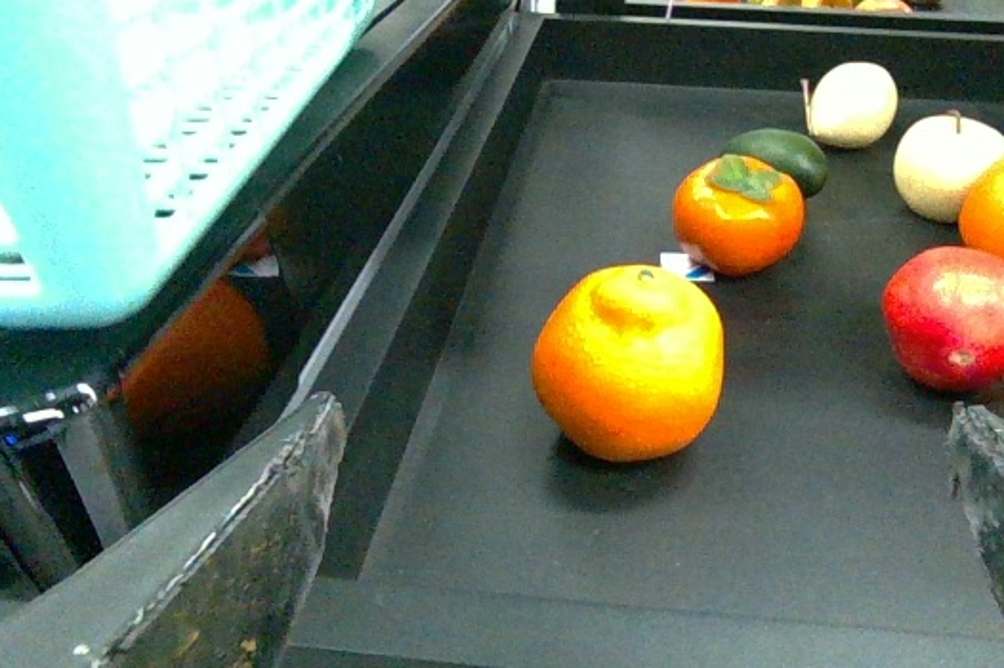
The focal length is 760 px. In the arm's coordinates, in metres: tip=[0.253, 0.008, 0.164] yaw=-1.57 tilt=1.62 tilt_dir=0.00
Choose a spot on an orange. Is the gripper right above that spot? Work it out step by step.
Orange: pixel (630, 359)
Spot straight below the gripper: below the image
Gap right in the image: about 0.022 m
Gap up in the image: about 0.227 m
Image right, in the arm's axes = (cos(yaw), sin(yaw)) = (cos(-1.57), sin(-1.57)) = (0.001, -1.000)
Image up, in the arm's axes = (-sin(yaw), cos(yaw)) = (1.000, 0.001)
Move = gap right * image right + gap up * image up = 0.022 * (0.001, -1.000) + 0.227 * (1.000, 0.001) = (0.227, -0.022) m
New position = tip + move = (0.253, 0.008) + (0.227, -0.022) = (0.480, -0.014) m
Length of the move = sqrt(0.227^2 + (-0.022)^2) = 0.228 m
Lined up (within 0.02 m)? 0.228 >= 0.02, so no
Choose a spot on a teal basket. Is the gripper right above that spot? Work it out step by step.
Teal basket: pixel (161, 48)
Spot straight below the gripper: below the image
Gap right in the image: about -0.127 m
Gap up in the image: about 0.141 m
Image right, in the arm's axes = (cos(yaw), sin(yaw)) = (cos(-1.57), sin(-1.57)) = (0.001, -1.000)
Image up, in the arm's axes = (-sin(yaw), cos(yaw)) = (1.000, 0.001)
Move = gap right * image right + gap up * image up = -0.127 * (0.001, -1.000) + 0.141 * (1.000, 0.001) = (0.141, 0.127) m
New position = tip + move = (0.253, 0.008) + (0.141, 0.127) = (0.394, 0.135) m
Length of the move = sqrt(0.141^2 + 0.127^2) = 0.190 m
Lined up (within 0.02 m)? 0.190 >= 0.02, so no
